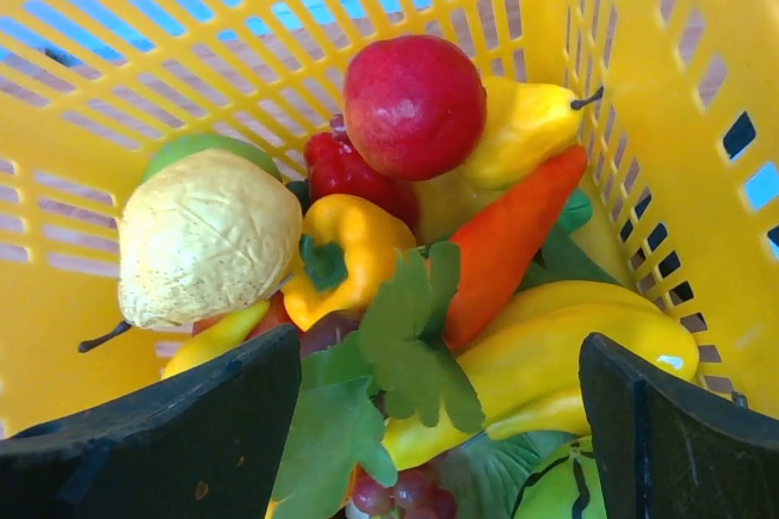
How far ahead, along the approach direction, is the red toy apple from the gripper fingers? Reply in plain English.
The forward offset of the red toy apple from the gripper's fingertips along the approach axis is 0.132 metres.
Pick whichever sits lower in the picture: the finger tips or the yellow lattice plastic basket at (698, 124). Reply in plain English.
In the picture, the finger tips appear lower than the yellow lattice plastic basket at (698, 124).
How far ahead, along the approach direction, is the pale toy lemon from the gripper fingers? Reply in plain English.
The forward offset of the pale toy lemon from the gripper's fingertips along the approach axis is 0.060 metres.
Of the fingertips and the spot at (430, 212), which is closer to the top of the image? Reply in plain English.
The spot at (430, 212) is closer to the top edge than the fingertips.
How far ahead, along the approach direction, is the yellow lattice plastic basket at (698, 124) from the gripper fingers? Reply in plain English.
The forward offset of the yellow lattice plastic basket from the gripper's fingertips along the approach axis is 0.063 metres.
